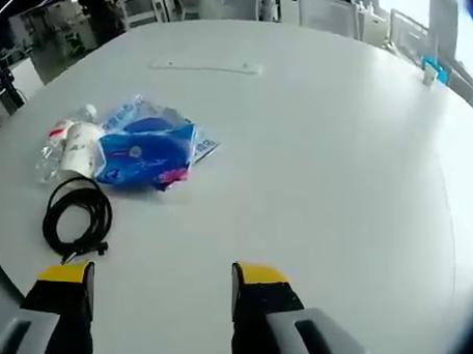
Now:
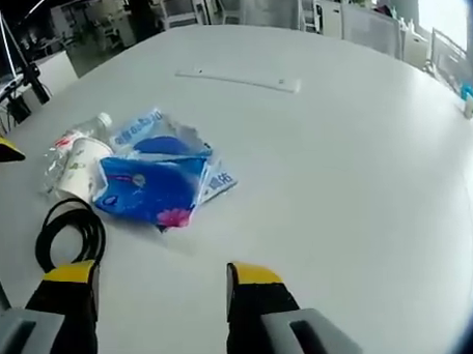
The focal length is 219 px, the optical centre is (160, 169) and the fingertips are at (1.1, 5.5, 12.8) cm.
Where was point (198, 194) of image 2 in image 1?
[191, 154]
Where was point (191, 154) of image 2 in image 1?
[176, 128]
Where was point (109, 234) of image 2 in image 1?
[114, 205]
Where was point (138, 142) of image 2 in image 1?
[126, 125]
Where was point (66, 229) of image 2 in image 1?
[71, 208]
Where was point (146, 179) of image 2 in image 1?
[143, 150]
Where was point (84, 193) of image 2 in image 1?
[86, 170]
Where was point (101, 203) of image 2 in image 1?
[103, 177]
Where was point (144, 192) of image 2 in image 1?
[142, 161]
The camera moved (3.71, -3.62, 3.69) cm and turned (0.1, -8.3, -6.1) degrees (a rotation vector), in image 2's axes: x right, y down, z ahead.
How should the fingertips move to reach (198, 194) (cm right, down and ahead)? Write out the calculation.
In image 1: (191, 154)
Lens distortion: small
Without the rotation = (191, 154) rotated by (-0.1, 8.3, 6.1) degrees = (226, 159)
Shift in y = 159 - 194 = -35 px
Pixels from centre = 159 - 169 = -10 px
Depth = (focal length * move down - pixels from centre * move ahead) / shift = (219 * (-3.62) - (-10) * 3.69) / (-35) = (-792.78 - (-36.9)) / (-35) = -755.88 / (-35) = 21.6 cm
Right of the camera = (x - centre x) * depth / focal length = (198 - 160) * 21.6 / 219 = 3.7 cm
Down from the camera = (y - centre y) * depth / focal length = (194 - 169) * 21.6 / 219 = 2.5 cm
From the fingertips = (right, down, depth) - fingertips = (3.7, 2.5, 21.6) - (1.1, 5.5, 12.8) = (2.6, -3.0, 8.8) cm
Is that point where the fingertips would close? no
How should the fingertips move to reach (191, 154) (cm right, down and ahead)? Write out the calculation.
In image 1: (176, 128)
Lens distortion: small
Without the rotation = (176, 128) rotated by (-0.1, 8.3, 6.1) degrees = (213, 131)
Shift in y = 131 - 154 = -23 px
Pixels from centre = 131 - 169 = -38 px
Depth = (focal length * move down - pixels from centre * move ahead) / shift = (219 * (-3.62) - (-38) * 3.69) / (-23) = (-792.78 - (-140.22)) / (-23) = -652.56 / (-23) = 28.4 cm
Right of the camera = (x - centre x) * depth / focal length = (191 - 160) * 28.4 / 219 = 4.0 cm
Down from the camera = (y - centre y) * depth / focal length = (154 - 169) * 28.4 / 219 = -1.9 cm
From the fingertips = (right, down, depth) - fingertips = (4.0, -1.9, 28.4) - (1.1, 5.5, 12.8) = (2.9, -7.4, 15.6) cm
Is that point where the fingertips would close? no
